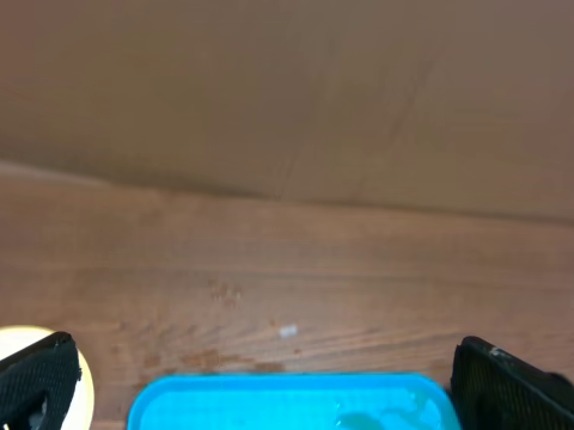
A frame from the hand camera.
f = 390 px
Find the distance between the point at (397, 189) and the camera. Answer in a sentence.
The point at (397, 189) lies at roughly 74.5cm from the camera.
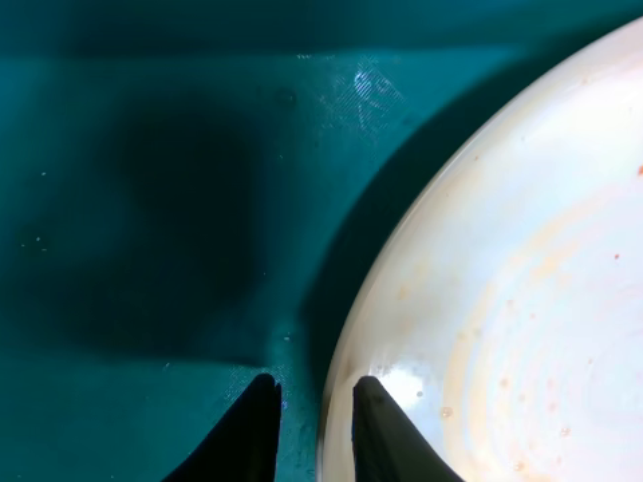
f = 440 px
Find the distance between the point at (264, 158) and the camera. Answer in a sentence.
The point at (264, 158) lies at roughly 9.4cm from the camera.
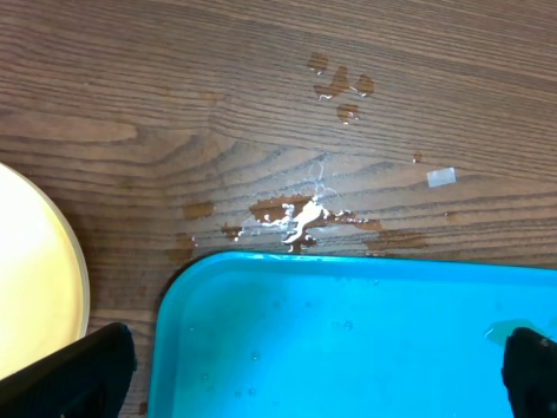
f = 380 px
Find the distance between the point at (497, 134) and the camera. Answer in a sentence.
The point at (497, 134) lies at roughly 30.8cm from the camera.
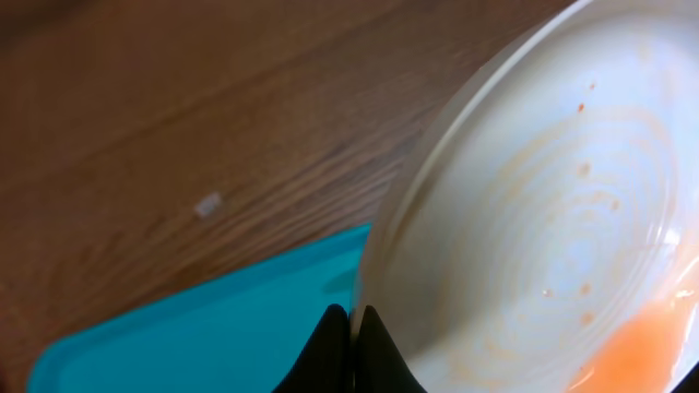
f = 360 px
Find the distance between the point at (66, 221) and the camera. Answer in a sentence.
The point at (66, 221) lies at roughly 34.3cm from the camera.
